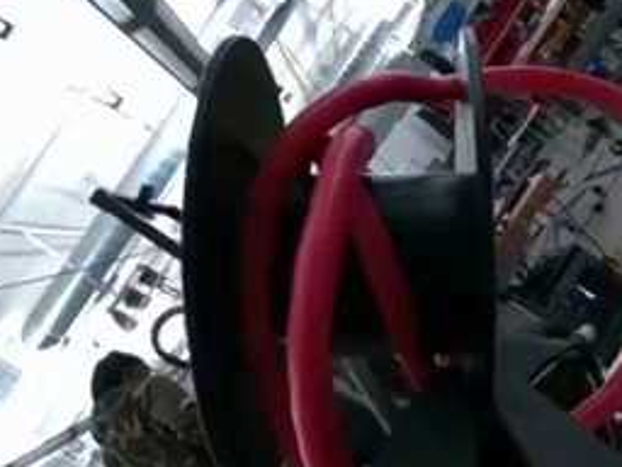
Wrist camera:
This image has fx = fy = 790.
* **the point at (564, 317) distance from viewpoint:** 101.3 in
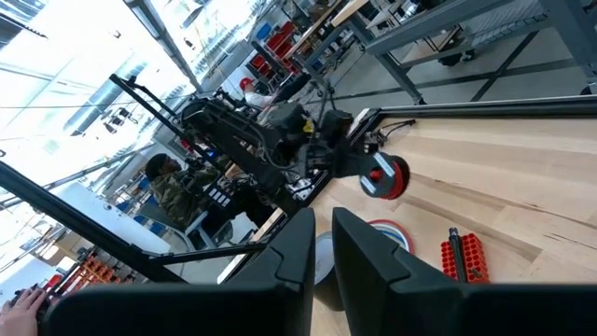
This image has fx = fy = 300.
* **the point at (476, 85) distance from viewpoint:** 79.3 in
